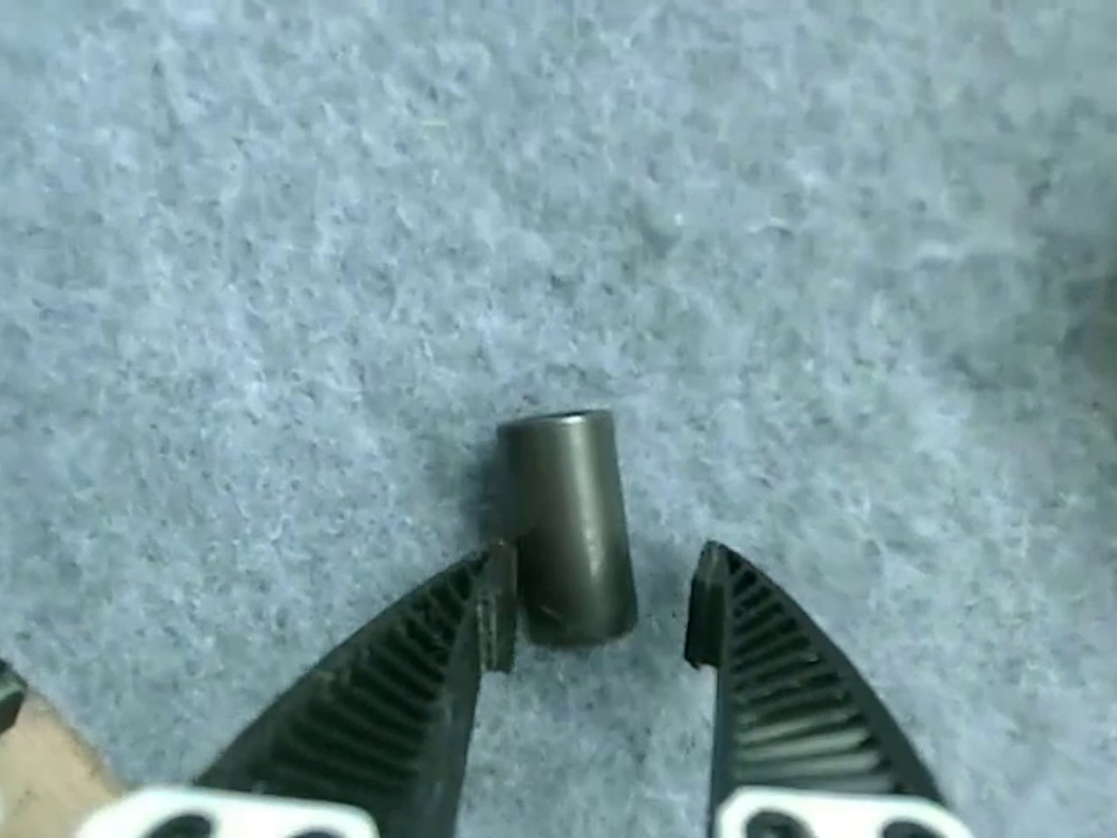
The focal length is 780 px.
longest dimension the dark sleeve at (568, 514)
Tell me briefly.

The span of the dark sleeve at (568, 514) along its longest direction is 3.4 centimetres.

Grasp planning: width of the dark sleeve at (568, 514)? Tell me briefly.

Edge to edge, the dark sleeve at (568, 514) spans 1.7 centimetres.

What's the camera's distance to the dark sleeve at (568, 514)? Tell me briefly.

Seen from the camera, the dark sleeve at (568, 514) lies at a depth of 11.1 centimetres.

